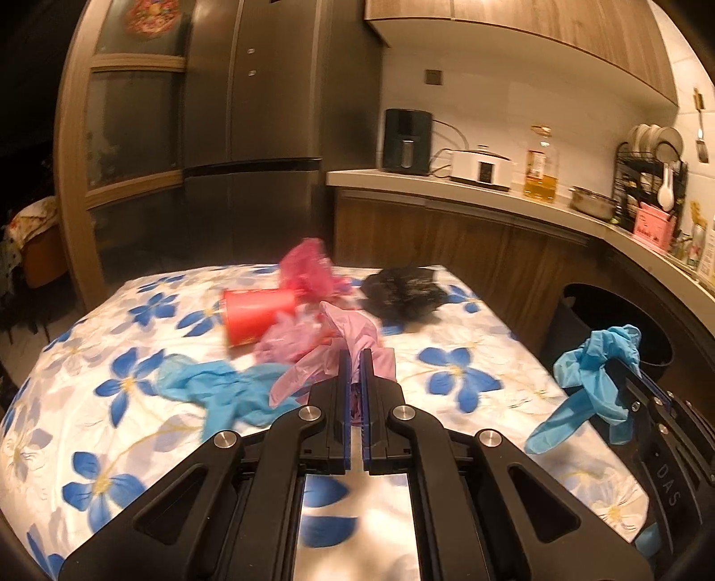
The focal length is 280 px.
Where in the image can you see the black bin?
[581, 322]

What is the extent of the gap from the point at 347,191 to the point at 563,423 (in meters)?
0.927

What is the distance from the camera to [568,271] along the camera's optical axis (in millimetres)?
740

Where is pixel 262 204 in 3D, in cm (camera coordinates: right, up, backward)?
(-33.3, 31.3, -91.3)

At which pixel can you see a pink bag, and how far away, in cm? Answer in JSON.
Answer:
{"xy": [309, 268], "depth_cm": 36.6}

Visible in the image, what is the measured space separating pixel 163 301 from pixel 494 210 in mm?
897

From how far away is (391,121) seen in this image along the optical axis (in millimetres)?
1032

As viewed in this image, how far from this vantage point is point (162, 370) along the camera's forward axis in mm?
224

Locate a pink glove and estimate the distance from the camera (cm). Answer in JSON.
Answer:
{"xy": [353, 340], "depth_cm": 13.2}

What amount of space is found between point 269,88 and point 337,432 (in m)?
1.005

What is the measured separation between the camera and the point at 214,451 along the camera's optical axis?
5.8 cm

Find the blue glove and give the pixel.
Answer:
(595, 362)

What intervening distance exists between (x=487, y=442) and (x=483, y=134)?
1447 millimetres

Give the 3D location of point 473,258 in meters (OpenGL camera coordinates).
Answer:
(0.396, 0.114, -0.860)

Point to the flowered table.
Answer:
[134,429]

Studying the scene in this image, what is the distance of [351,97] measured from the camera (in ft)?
2.991

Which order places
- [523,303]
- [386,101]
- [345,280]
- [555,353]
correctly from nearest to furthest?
[555,353] → [345,280] → [523,303] → [386,101]

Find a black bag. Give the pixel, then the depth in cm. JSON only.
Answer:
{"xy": [402, 291], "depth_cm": 33.5}

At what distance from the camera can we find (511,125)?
1.021 m

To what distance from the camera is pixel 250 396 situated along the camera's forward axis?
8.37 inches

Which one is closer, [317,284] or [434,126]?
[317,284]

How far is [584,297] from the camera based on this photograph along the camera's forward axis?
359 millimetres

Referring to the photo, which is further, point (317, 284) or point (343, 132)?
point (343, 132)
